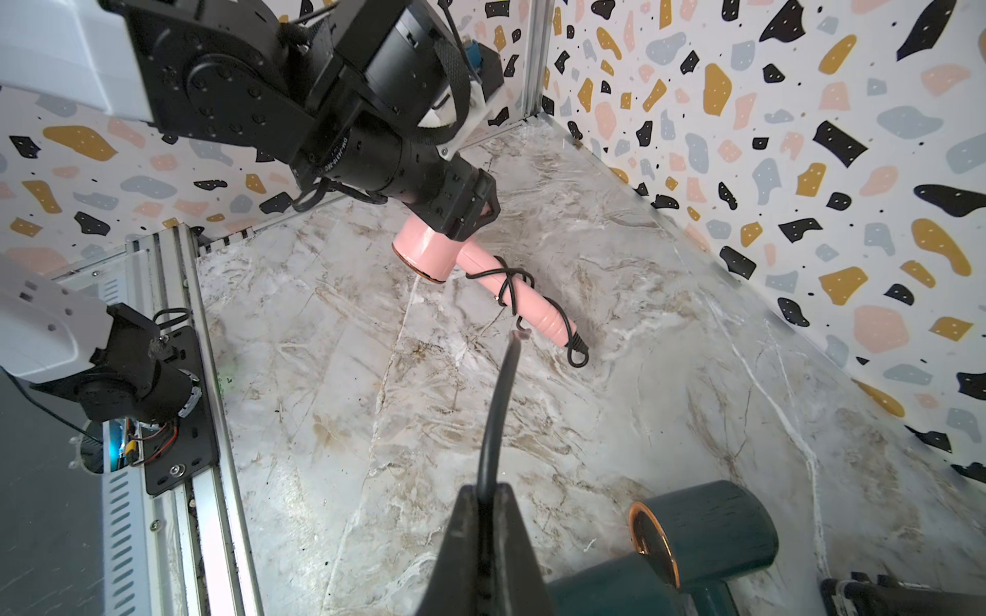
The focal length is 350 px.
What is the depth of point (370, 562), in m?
0.357
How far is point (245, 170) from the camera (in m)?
0.593
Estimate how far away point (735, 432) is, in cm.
42.4
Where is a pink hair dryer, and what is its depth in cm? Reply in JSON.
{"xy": [433, 253], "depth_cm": 37.6}
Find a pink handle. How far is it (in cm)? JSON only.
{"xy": [474, 260], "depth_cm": 43.1}
